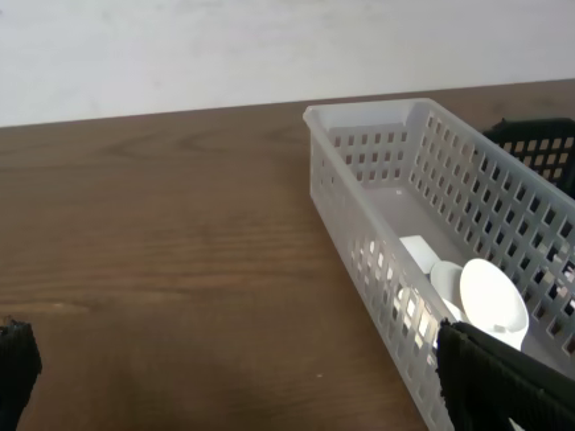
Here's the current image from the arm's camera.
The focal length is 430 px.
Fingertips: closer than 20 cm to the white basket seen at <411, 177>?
no
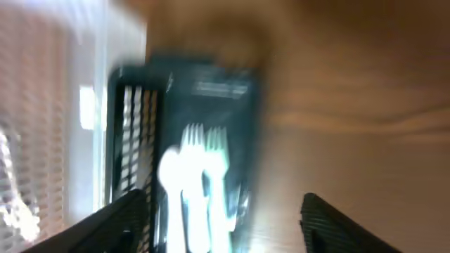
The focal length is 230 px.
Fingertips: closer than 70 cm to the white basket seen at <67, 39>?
yes
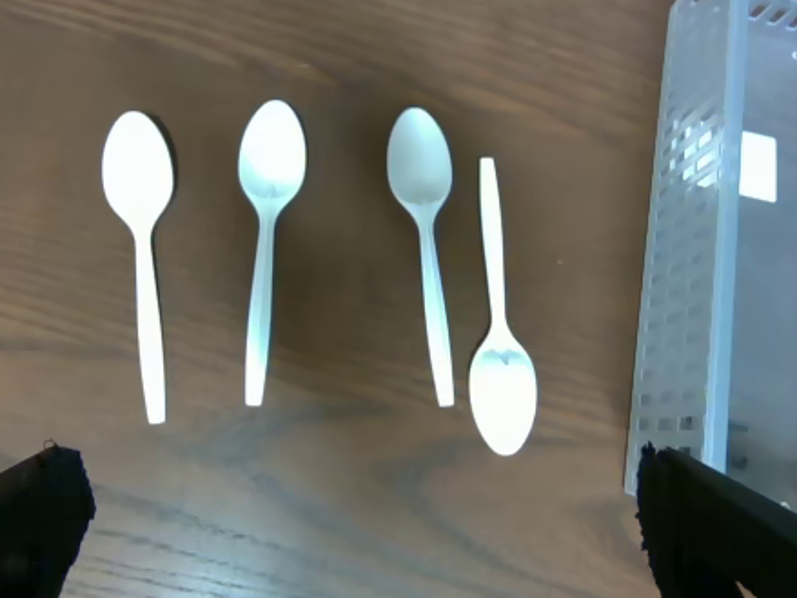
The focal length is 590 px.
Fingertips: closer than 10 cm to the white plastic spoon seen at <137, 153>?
no
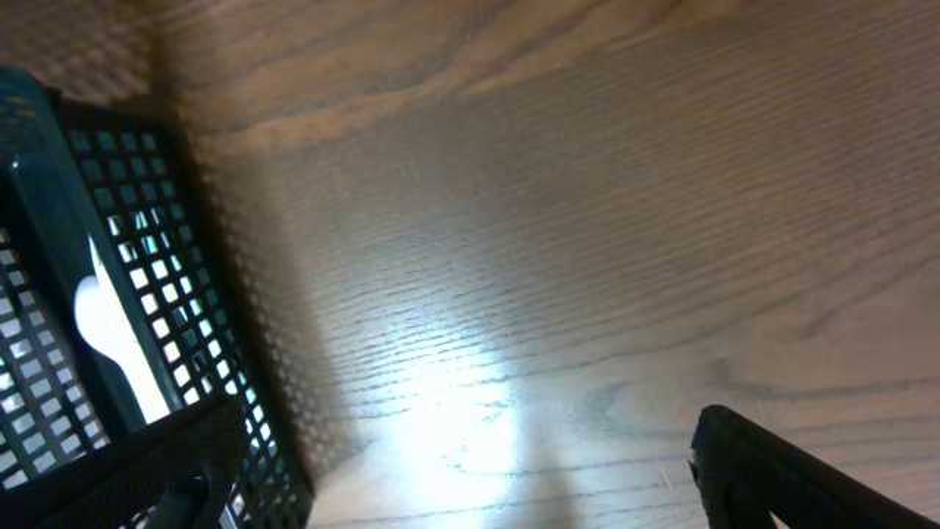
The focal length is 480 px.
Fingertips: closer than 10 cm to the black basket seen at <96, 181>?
no
